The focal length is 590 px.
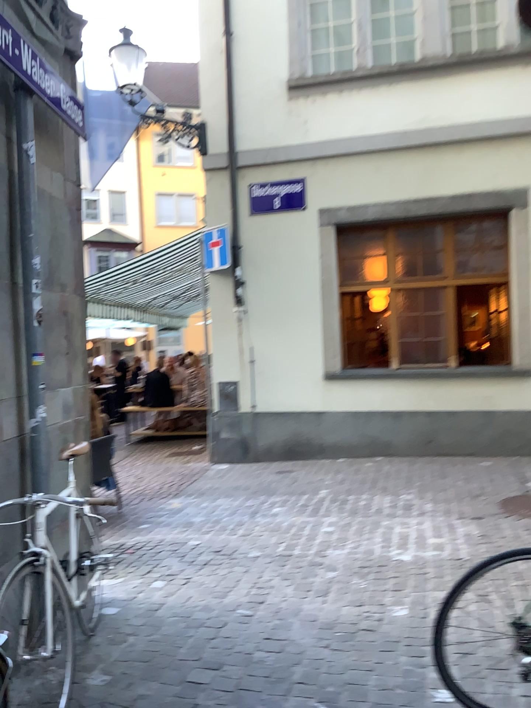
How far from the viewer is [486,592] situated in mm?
3195

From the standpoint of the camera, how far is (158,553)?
4.24 metres

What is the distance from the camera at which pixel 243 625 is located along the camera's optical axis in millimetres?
2977

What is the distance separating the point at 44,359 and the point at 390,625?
220 cm

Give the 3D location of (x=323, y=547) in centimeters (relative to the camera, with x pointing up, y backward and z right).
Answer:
(-143, -417, 42)

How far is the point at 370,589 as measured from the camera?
336 centimetres

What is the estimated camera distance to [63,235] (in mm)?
3266

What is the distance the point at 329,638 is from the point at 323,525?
1.93m

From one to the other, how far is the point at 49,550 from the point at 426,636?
70.4 inches

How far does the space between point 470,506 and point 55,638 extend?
12.5 feet

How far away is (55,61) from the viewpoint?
10.7 ft

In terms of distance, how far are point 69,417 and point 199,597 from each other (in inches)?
49.6

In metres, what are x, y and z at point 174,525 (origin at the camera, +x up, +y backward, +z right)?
(-1.52, -4.98, -0.76)

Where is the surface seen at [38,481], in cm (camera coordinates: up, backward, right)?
(-65, -283, -109)

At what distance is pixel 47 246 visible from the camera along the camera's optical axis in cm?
307

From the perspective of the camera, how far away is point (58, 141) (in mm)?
3211

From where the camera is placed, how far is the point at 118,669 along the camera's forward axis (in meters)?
2.59
